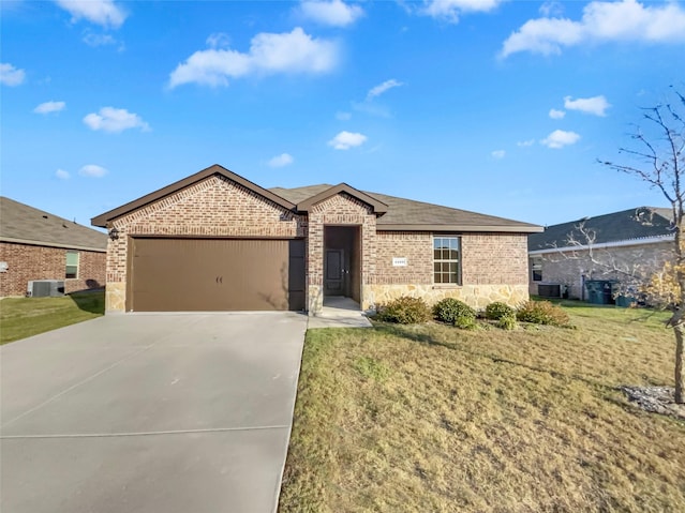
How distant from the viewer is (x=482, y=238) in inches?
435

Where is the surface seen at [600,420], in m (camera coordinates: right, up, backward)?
(3.13, -1.99, -3.65)

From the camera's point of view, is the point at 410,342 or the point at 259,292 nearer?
the point at 410,342

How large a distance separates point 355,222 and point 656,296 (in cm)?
735

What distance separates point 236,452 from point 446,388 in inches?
116

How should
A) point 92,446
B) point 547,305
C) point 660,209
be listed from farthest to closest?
1. point 660,209
2. point 547,305
3. point 92,446

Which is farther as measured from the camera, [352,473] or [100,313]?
[100,313]

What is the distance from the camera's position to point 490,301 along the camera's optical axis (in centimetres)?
1094

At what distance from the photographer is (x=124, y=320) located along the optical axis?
29.2 feet

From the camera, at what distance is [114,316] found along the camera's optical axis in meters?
9.57

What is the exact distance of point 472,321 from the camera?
8177mm

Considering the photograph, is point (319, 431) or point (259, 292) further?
point (259, 292)

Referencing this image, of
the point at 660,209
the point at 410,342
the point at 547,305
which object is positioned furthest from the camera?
the point at 660,209

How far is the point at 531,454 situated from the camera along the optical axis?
3.02 meters

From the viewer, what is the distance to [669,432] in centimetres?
347

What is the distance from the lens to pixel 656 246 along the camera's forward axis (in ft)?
43.3

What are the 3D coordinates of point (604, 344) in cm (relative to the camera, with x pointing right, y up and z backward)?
(597, -201, -687)

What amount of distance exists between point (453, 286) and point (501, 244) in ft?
7.84

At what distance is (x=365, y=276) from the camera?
10154 millimetres

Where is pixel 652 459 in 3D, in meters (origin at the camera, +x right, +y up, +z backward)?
(3.05, -2.00, -2.96)

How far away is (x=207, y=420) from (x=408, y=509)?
2.45m

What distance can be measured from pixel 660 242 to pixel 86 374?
64.6 ft

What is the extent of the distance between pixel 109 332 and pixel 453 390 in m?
8.01
